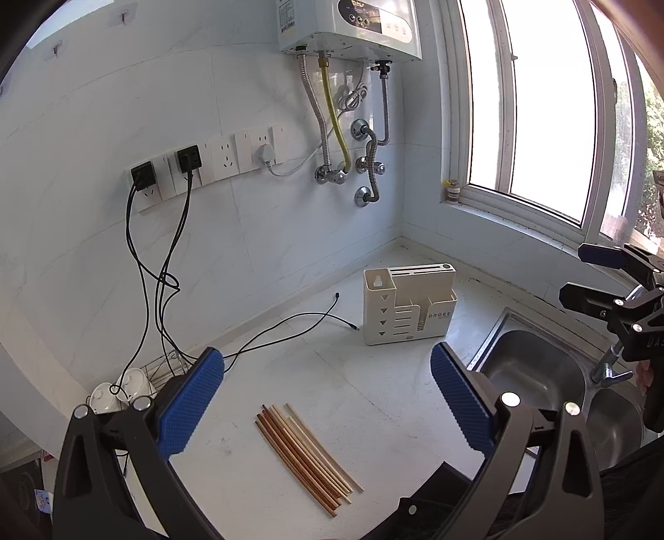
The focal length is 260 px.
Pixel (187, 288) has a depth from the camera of 20.4 inches.
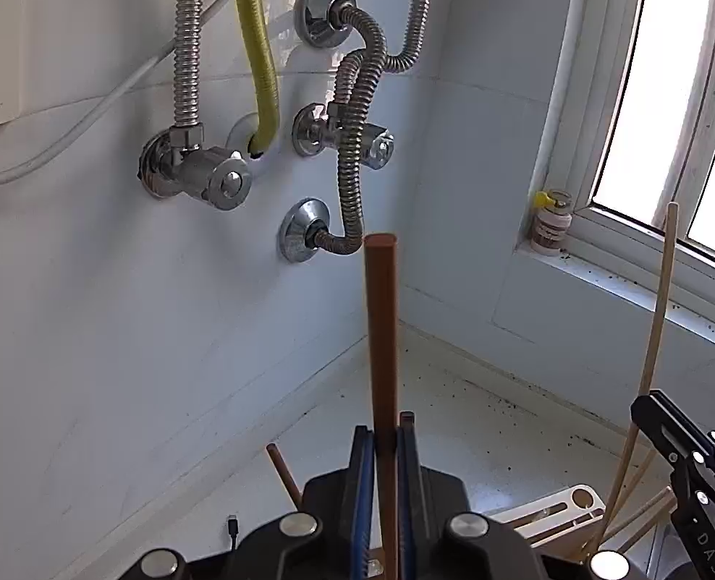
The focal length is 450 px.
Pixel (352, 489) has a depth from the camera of 3.4 inches.
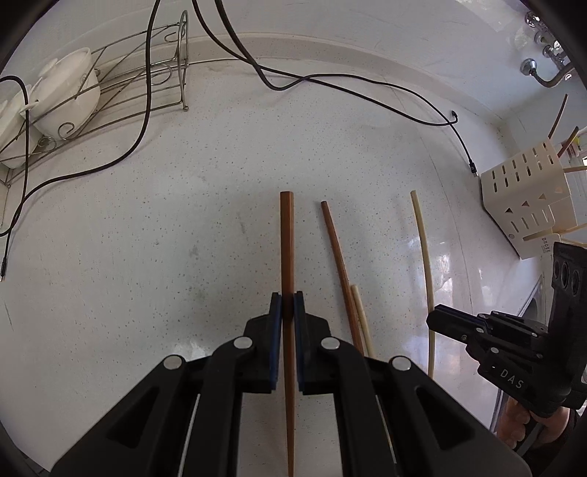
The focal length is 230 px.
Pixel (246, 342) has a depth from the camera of 3.1 inches.
